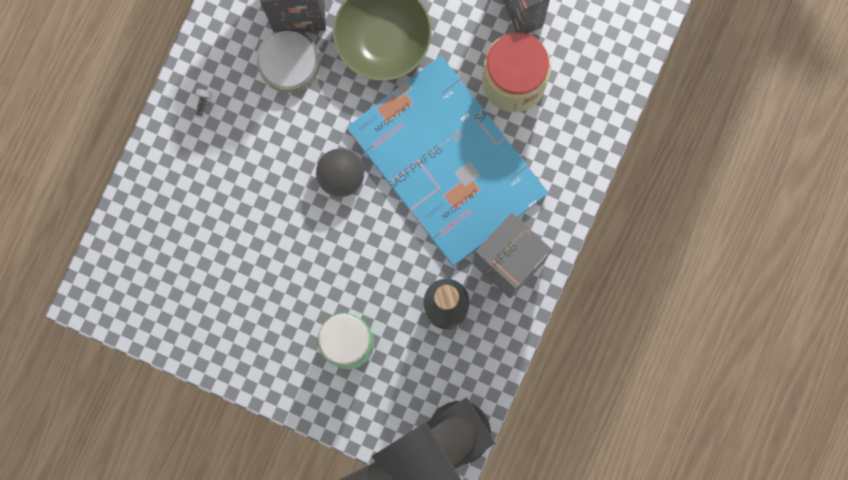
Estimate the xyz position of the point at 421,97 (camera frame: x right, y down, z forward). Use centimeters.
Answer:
(-0.3, -19.6, 248.9)

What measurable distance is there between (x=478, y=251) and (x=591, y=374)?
3.134 ft

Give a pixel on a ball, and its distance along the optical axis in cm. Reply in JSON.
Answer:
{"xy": [340, 172], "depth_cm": 243.2}

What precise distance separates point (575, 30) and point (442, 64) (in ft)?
0.633

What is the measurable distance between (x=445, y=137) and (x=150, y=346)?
1.626 feet

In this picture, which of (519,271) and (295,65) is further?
(295,65)

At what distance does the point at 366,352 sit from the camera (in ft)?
7.749

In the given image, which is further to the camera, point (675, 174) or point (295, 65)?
point (675, 174)

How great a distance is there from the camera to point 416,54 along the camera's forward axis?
249.3 centimetres

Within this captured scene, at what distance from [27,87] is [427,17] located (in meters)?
1.065

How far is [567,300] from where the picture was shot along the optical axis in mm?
3204

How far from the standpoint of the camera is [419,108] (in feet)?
8.160

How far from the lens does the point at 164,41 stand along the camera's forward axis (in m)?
3.256

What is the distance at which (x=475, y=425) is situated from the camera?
7.661ft

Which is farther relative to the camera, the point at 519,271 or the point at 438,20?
the point at 438,20

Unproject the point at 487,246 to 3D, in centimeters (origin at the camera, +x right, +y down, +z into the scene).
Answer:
(8.0, 0.8, 229.1)

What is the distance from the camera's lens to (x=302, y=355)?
8.121ft

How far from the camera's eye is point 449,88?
248.9 centimetres

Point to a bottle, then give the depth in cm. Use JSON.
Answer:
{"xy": [446, 303], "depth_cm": 224.9}
